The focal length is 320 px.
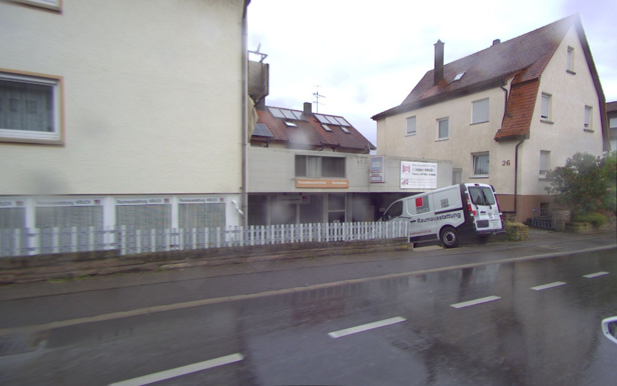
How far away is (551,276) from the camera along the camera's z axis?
580 inches

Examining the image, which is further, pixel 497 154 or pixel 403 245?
pixel 497 154

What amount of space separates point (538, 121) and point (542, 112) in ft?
2.20

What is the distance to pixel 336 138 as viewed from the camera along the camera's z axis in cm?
3054

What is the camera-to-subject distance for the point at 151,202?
8031 mm

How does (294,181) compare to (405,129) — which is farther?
(405,129)

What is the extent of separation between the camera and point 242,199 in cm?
901

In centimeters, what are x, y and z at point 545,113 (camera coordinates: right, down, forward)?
(1217, -405, 1638)

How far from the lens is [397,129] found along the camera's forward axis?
2221 cm

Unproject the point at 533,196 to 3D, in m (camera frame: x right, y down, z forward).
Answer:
(11.19, 0.05, 15.91)

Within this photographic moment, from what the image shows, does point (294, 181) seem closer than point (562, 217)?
Yes

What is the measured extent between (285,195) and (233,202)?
8.85ft

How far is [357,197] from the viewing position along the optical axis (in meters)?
13.7

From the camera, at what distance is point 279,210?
39.1ft

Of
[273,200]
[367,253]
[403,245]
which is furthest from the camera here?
[273,200]

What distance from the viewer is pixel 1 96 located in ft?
22.9

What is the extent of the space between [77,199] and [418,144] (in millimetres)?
18564

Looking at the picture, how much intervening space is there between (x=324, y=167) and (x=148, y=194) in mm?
5162

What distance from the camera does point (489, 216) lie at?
403 inches

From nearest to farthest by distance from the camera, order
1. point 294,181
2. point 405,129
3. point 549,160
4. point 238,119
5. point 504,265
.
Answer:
point 238,119, point 294,181, point 504,265, point 549,160, point 405,129

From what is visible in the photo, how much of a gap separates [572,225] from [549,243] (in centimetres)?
462

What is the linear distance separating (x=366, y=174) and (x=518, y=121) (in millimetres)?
9467

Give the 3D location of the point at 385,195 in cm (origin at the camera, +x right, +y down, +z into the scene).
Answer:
(341, 2, 1454)
